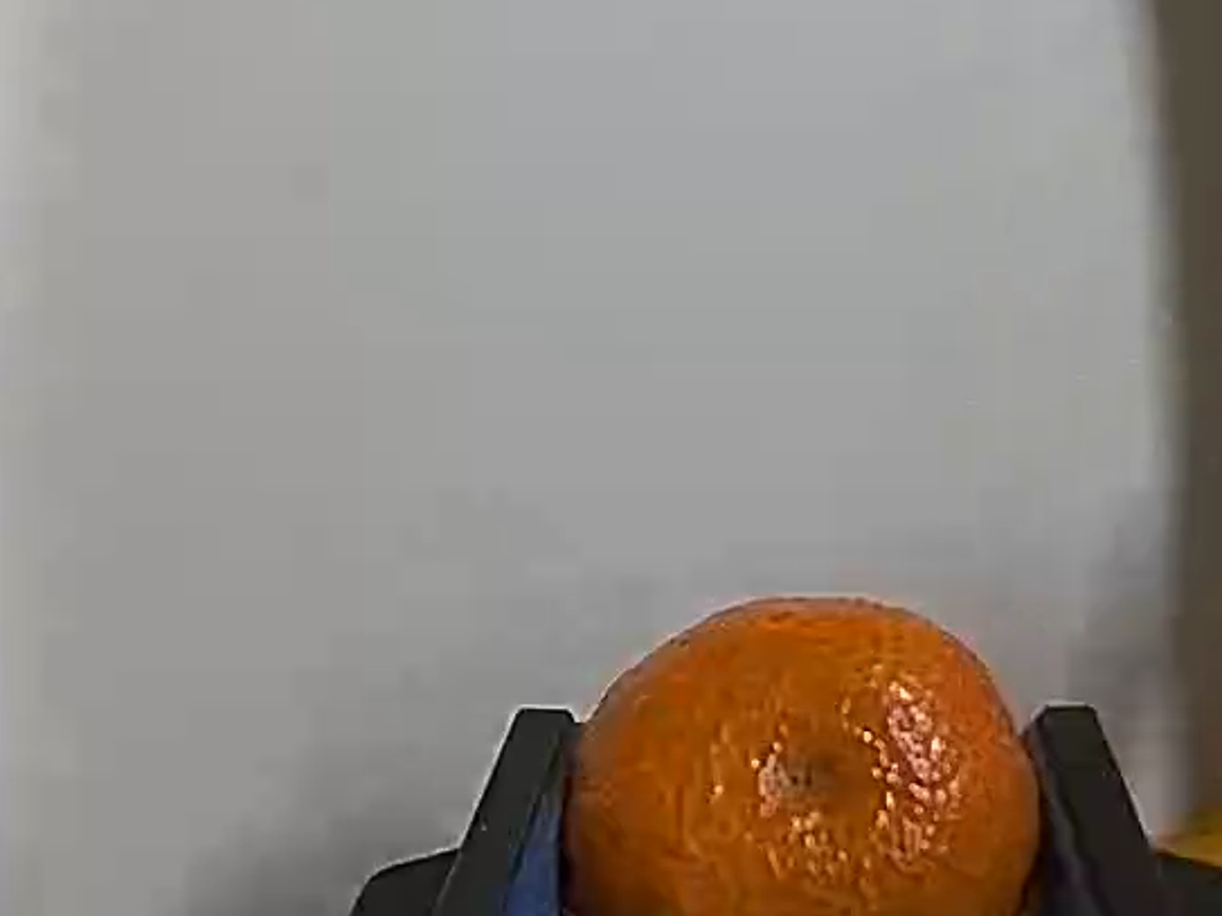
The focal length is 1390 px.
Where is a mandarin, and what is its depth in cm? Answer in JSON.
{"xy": [806, 829], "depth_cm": 9.6}
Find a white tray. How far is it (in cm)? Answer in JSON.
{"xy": [588, 131], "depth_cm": 18.9}
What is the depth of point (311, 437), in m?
0.184
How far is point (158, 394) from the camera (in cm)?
18.3
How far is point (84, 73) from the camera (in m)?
0.187
